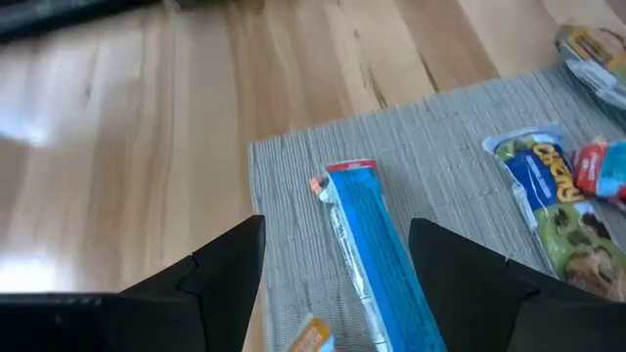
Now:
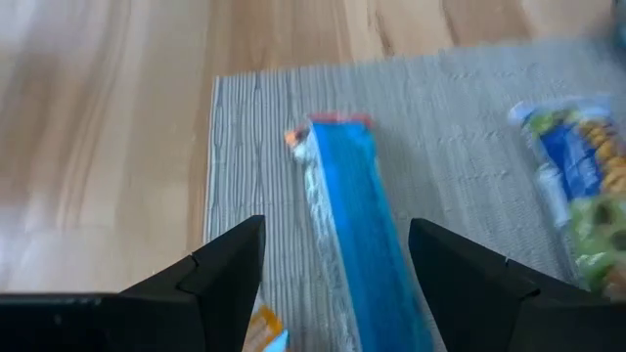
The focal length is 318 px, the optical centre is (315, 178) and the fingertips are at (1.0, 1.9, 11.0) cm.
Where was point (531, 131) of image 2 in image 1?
[500, 158]
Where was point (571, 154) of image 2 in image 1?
[532, 173]
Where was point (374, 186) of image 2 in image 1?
[383, 217]
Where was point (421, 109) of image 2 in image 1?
[414, 148]
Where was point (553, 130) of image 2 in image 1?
[515, 156]
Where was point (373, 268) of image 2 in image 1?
[391, 281]
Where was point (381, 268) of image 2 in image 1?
[397, 280]
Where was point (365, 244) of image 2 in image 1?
[382, 263]
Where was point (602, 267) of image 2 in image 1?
[568, 258]
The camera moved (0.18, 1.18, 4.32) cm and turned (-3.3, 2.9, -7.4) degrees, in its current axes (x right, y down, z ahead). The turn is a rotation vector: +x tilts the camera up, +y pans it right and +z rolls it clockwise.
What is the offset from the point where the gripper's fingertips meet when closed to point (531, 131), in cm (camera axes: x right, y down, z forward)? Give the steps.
In image 1: (500, 158)
Lens distortion: small
With the camera's turn undone = (500, 158) rotated by (3.3, -2.9, 7.4) degrees = (482, 163)
Shift in x = 482 - 531 = -49 px
Pixels from centre = 482 - 315 = 167 px
Depth = (focal length * move right - pixels from centre * move ahead) / shift = (318 * 0.18 - 167 * 4.32) / (-49) = (57.24 - 721.44) / (-49) = -664.2 / (-49) = 13.6 cm
Right of the camera ≈ 9.4 cm
Down from the camera ≈ -2.0 cm
From the fingertips = (right, down, depth) - fingertips = (9.4, -2.0, 13.6) - (1.0, 1.9, 11.0) = (8.4, -3.9, 2.6) cm
Between the fingers? no
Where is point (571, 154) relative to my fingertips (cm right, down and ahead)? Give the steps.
In image 1: (532, 173)
Lens distortion: small
With the camera's turn undone = (532, 173) rotated by (3.3, -2.9, 7.4) degrees = (509, 181)
Shift in x = 509 - 571 = -62 px
Pixels from centre = 509 - 315 = 194 px
Depth = (focal length * move right - pixels from centre * move ahead) / shift = (318 * 0.18 - 194 * 4.32) / (-62) = (57.24 - 838.08) / (-62) = -780.84 / (-62) = 12.6 cm
Right of the camera ≈ 10.3 cm
Down from the camera ≈ -1.0 cm
From the fingertips = (right, down, depth) - fingertips = (10.3, -1.0, 12.6) - (1.0, 1.9, 11.0) = (9.3, -2.9, 1.6) cm
Between the fingers? no
